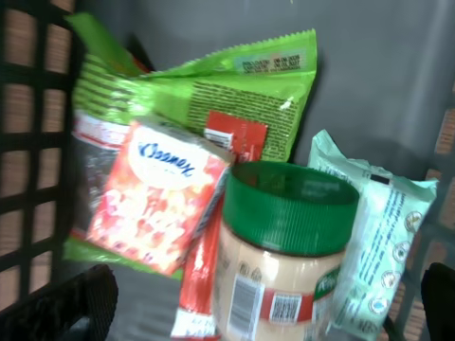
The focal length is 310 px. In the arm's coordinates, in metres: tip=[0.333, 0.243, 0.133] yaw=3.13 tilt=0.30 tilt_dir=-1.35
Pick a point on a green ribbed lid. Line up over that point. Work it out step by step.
Green ribbed lid: pixel (290, 204)
Where the gripper would land: (275, 238)
Gap right in the picture: about 0.006 m
Gap up in the picture: about 0.015 m
Picture right, in the arm's axes = (cos(yaw), sin(yaw)) = (cos(3.13), sin(3.13)) = (-1.000, 0.012)
Picture up, in the arm's axes = (-sin(yaw), cos(yaw)) = (-0.012, -1.000)
Move = gap right * picture right + gap up * picture up = 0.006 * (-1.000, 0.012) + 0.015 * (-0.012, -1.000) = (-0.006, -0.015) m
Target = tip + move = (0.333, 0.243) + (-0.006, -0.015) = (0.327, 0.228) m
Distance to move = sqrt((-0.006)^2 + (-0.015)^2) = 0.016 m
Lined up already (within 0.02 m)? 0.016 < 0.02, so yes
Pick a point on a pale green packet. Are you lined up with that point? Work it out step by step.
Pale green packet: pixel (395, 202)
Where the gripper would land: (275, 238)
Gap right in the picture: about 0.064 m
Gap up in the picture: about 0.005 m
Picture right, in the arm's axes = (cos(yaw), sin(yaw)) = (cos(3.13), sin(3.13)) = (-1.000, 0.012)
Picture up, in the arm's axes = (-sin(yaw), cos(yaw)) = (-0.012, -1.000)
Move = gap right * picture right + gap up * picture up = 0.064 * (-1.000, 0.012) + 0.005 * (-0.012, -1.000) = (-0.064, -0.004) m
Target = tip + move = (0.333, 0.243) + (-0.064, -0.004) = (0.269, 0.239) m
Distance to move = sqrt((-0.064)^2 + (-0.004)^2) = 0.064 m
Lined up (within 0.02 m)? 0.064 >= 0.02, so no
